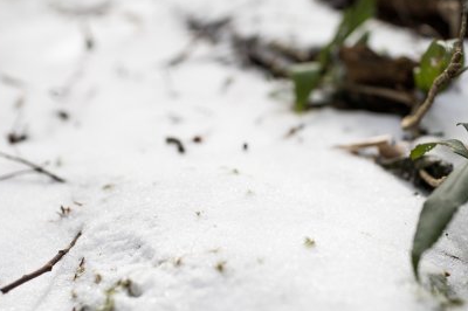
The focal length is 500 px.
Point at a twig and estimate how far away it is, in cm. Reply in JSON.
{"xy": [442, 76], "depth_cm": 32.6}
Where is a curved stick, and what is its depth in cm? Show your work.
Location: (41, 269)
Edges: (2, 292), (81, 233)
Apparent size = sqrt((81 - 2)^2 + (292 - 233)^2) = 99 px
Physical size: about 5.6 cm
Distance = focal length * physical size / apparent size = 500 * 5.6 / 99 = 28.3 cm
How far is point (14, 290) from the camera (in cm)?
27.3
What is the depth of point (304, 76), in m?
0.451
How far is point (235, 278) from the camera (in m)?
0.247
